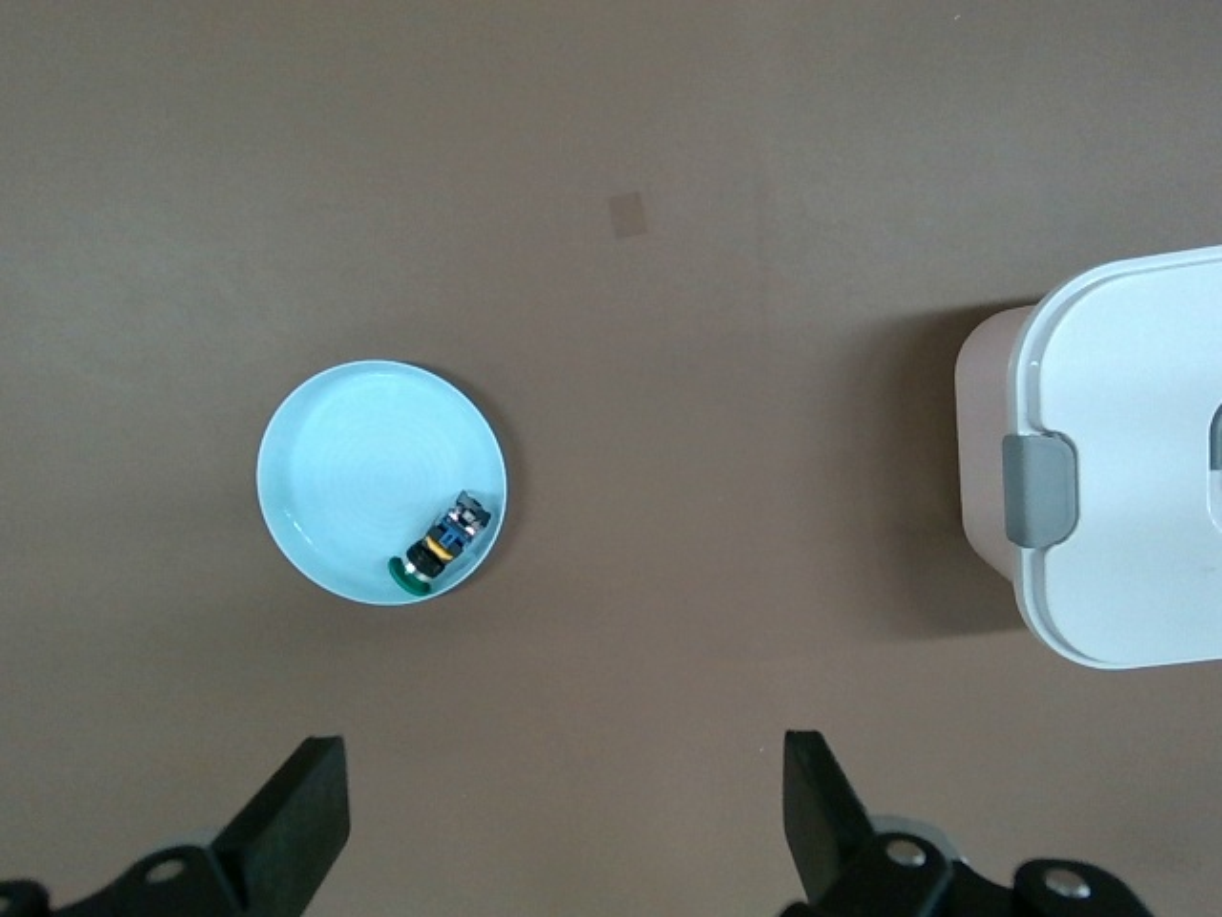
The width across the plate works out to 19 cm.
